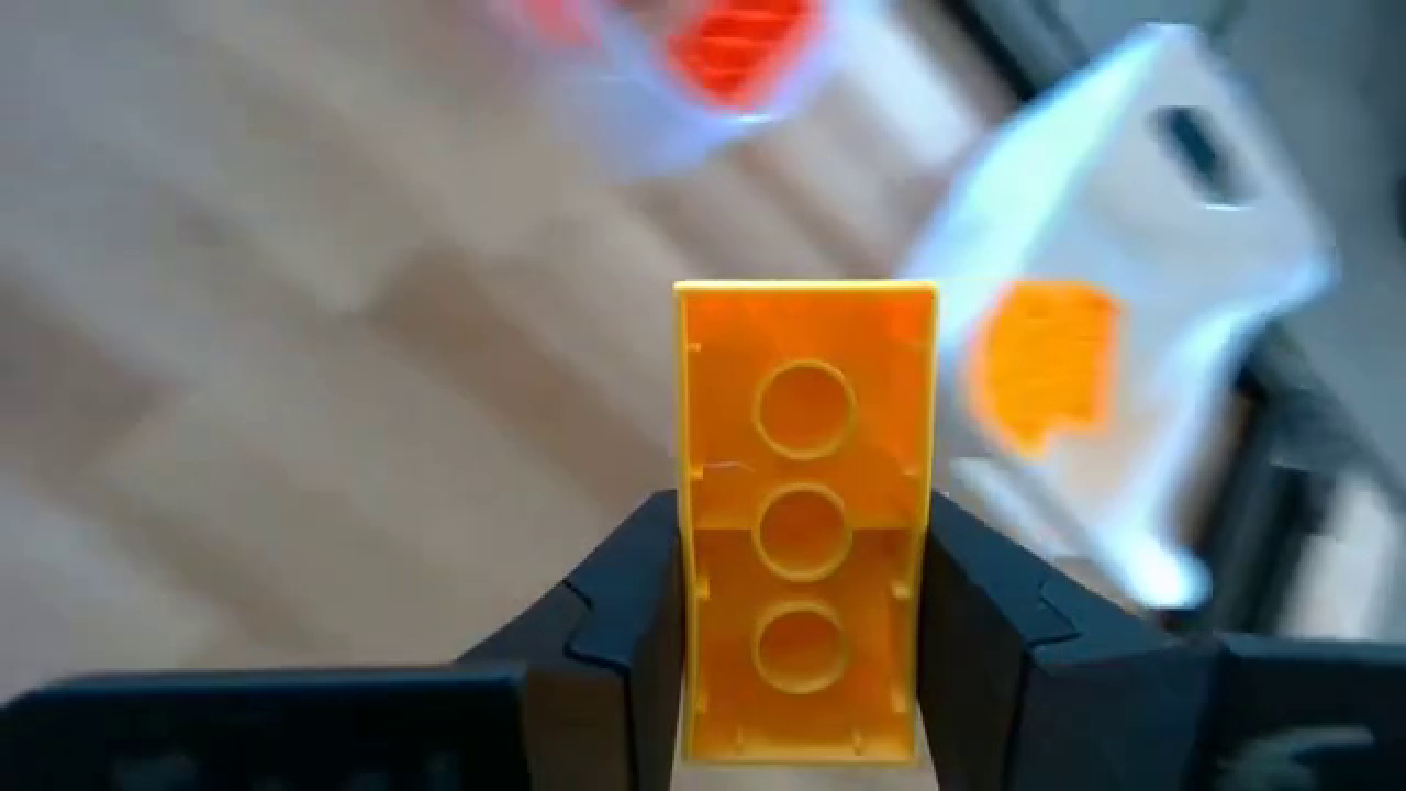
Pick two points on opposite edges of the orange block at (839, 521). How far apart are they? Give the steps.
Actual size ≈ 3.0 cm
Edge pixels: (682, 521), (925, 521)
Size in pixels = 925 - 682 = 243 px
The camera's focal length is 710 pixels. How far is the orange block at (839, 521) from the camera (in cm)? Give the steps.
Depth = focal length × actual size / size in pixels = 710 × 3.0 / 243 = 8.8 cm
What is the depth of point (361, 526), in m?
0.21
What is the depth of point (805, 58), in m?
0.29
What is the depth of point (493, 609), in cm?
22.7
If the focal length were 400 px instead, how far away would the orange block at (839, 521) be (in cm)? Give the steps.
Depth = focal length × actual size / size in pixels = 400 × 3.0 / 243 = 4.9 cm
